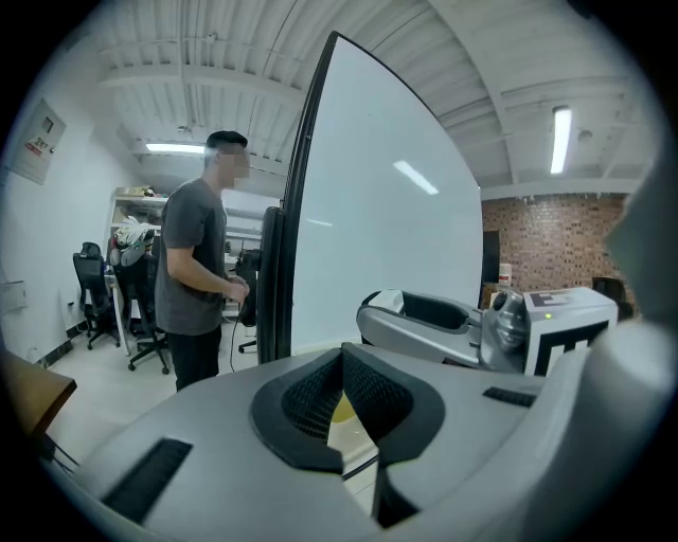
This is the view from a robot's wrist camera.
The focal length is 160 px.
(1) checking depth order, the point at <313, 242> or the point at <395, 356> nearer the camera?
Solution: the point at <395, 356>
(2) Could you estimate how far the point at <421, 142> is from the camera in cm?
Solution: 35.8 cm
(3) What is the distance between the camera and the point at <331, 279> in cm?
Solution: 22.0 cm
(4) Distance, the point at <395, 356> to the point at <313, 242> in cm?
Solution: 15.9 cm
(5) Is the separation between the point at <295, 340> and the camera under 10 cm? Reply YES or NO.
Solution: NO
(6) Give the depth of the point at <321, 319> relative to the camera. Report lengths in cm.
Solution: 21.5 cm
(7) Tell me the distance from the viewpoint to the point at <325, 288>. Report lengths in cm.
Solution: 21.6 cm
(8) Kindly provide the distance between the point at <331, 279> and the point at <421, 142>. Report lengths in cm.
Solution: 47.3 cm
